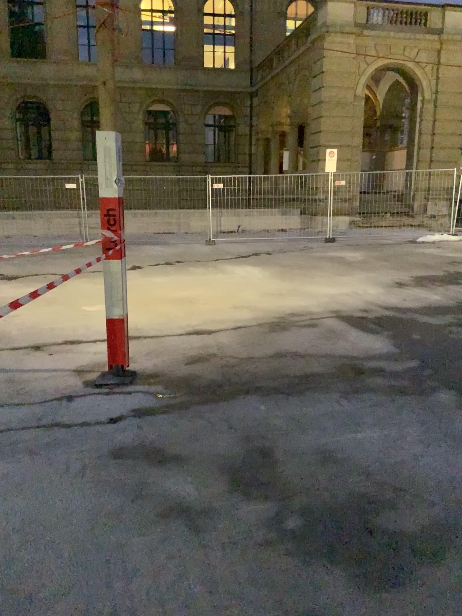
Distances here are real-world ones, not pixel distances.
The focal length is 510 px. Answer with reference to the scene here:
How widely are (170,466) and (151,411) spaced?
81 centimetres

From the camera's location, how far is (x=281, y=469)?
2871mm

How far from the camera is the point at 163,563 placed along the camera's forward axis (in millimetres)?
2170

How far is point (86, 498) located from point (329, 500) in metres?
1.25

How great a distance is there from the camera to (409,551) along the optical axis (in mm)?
2201

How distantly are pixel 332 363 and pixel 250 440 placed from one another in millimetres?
1590

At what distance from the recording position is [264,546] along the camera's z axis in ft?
7.39

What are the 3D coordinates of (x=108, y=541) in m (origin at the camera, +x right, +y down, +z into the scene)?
(-0.55, 1.09, 2.31)

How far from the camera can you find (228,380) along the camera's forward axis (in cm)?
427

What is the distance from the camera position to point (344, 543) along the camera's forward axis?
7.40 ft

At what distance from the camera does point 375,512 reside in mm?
2459

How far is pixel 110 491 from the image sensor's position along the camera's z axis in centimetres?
270

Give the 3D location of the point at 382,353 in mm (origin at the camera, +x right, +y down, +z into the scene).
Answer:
(1423, 490, 4766)

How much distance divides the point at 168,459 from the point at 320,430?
3.27 ft

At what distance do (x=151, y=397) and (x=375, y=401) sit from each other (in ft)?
5.50

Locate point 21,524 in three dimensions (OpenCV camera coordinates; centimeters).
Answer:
(-100, 107, 245)

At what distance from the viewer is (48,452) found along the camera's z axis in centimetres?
312
